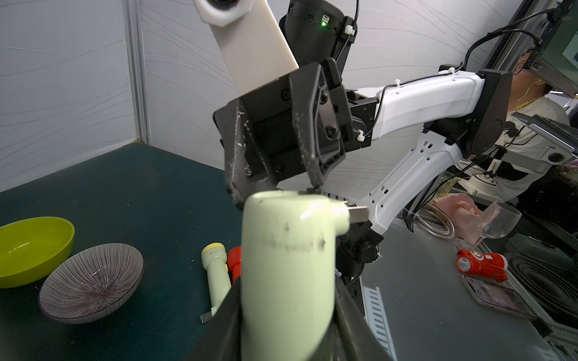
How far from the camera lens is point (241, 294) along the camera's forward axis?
0.248 feet

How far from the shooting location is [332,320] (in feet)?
0.237

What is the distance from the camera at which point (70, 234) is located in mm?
348

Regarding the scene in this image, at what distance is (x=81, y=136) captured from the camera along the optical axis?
581 mm

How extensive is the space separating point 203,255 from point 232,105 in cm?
34.0

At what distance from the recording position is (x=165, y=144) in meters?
0.806

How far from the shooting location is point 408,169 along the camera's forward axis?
37.8cm

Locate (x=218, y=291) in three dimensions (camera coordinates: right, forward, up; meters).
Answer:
(-0.112, 0.337, -0.183)

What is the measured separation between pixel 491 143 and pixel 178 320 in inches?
23.06

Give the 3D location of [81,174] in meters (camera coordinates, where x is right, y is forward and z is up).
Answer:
(-0.539, 0.534, 0.000)

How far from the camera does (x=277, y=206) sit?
0.224 ft

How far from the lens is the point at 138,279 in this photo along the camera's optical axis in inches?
11.93

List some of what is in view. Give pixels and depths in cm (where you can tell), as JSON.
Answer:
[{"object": "metal plug", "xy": [356, 212]}, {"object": "pale green flashlight", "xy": [288, 266], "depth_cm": 6.5}]

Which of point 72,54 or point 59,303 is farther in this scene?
point 72,54

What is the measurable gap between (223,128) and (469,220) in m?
0.885

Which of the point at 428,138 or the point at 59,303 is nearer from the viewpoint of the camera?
the point at 59,303

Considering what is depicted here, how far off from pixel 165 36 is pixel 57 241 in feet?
1.939

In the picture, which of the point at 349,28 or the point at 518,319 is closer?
the point at 349,28
